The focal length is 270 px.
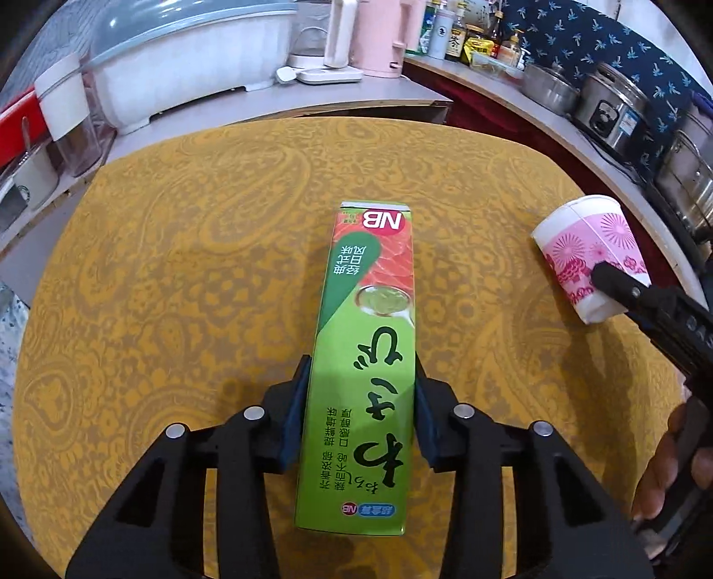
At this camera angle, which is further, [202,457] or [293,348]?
[293,348]

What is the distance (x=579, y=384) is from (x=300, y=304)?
18.7cm

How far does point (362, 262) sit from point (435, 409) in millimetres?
70

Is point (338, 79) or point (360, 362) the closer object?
point (360, 362)

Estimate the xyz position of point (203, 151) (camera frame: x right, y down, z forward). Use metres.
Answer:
(-0.158, -0.141, 0.223)

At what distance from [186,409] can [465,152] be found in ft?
1.105

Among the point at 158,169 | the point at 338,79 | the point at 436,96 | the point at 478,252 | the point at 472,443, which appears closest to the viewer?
the point at 472,443

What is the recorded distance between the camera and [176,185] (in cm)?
19.3

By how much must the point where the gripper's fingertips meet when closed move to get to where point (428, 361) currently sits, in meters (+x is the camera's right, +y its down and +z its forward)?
(0.036, 0.002, 0.002)

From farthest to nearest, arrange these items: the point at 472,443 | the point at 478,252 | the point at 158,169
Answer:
the point at 158,169
the point at 478,252
the point at 472,443

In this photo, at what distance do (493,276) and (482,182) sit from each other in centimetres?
12.1

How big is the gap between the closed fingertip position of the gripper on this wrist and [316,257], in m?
0.067

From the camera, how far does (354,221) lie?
0.446 ft

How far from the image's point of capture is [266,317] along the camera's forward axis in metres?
0.138

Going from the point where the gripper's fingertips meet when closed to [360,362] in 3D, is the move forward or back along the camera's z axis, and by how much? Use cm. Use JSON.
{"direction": "back", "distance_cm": 3.0}

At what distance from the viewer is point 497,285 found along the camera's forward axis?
0.539 feet

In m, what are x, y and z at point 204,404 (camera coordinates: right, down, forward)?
(-0.074, 0.056, 0.110)

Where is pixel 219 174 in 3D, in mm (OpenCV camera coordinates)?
(-120, -99, 202)

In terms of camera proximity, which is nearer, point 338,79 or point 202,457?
point 202,457

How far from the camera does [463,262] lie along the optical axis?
0.563 feet

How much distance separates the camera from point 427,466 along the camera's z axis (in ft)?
0.346

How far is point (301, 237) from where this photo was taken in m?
0.170

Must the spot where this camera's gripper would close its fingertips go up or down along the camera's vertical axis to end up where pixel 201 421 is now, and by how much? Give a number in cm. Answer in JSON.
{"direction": "down", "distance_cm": 2.9}

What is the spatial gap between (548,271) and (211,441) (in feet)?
0.773

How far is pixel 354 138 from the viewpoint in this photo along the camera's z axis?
9.80 inches

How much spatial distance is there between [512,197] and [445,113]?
0.425 metres

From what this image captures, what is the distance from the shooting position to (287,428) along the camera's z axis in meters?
0.075
